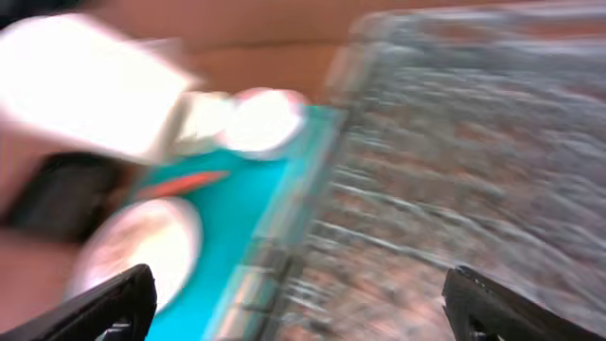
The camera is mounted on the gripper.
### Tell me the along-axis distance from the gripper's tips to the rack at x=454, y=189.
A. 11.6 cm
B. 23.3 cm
B

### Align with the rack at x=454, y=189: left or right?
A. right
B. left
A

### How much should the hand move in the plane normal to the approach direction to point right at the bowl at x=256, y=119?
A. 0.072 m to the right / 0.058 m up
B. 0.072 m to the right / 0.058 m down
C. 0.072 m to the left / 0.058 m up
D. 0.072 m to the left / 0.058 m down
D

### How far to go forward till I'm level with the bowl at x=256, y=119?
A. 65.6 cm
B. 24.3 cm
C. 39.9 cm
C

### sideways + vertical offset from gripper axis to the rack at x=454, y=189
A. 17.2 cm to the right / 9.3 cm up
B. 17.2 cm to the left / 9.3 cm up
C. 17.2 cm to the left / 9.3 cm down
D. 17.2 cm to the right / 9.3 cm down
D

